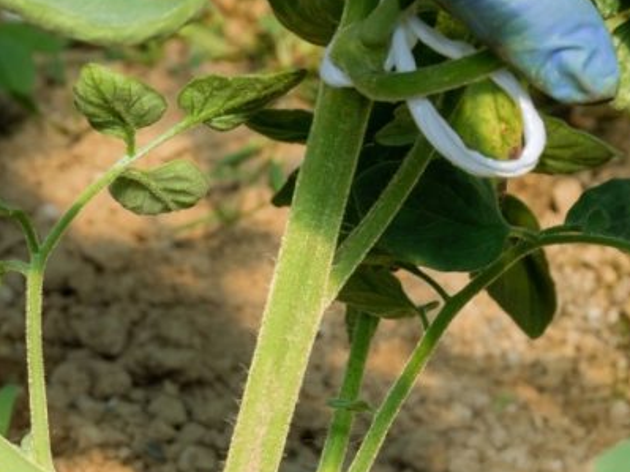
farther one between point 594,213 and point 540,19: point 594,213
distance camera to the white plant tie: 0.615 m
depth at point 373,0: 0.624 m
